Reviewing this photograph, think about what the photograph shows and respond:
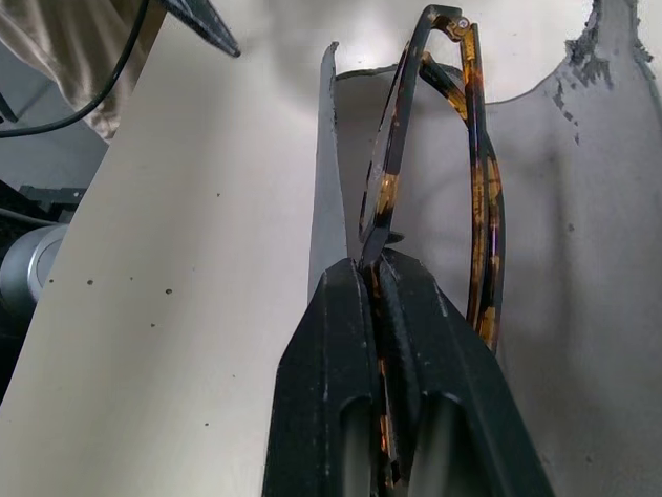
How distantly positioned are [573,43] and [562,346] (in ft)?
0.395

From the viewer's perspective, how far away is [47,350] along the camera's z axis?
0.534 ft

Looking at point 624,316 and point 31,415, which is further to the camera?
point 31,415

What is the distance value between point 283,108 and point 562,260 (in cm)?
12.8

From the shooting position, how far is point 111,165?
7.77 inches

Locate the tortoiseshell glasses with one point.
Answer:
(478,197)

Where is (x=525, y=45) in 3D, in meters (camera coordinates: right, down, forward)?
(0.080, -0.084, 0.168)

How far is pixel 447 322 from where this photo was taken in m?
0.066

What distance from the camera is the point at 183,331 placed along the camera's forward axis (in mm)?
154

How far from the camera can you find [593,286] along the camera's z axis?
126 millimetres

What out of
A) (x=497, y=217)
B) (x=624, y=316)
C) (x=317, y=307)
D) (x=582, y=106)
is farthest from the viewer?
(x=582, y=106)

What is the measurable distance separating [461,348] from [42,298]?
7.19 inches

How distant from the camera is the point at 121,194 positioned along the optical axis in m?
0.189

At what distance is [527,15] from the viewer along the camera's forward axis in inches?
6.87

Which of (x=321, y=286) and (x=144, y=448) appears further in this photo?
(x=144, y=448)

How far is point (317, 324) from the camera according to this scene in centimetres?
6.9

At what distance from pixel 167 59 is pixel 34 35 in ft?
2.253

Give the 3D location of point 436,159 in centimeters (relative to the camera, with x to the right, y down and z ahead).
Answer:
(4.0, -3.4, 15.6)
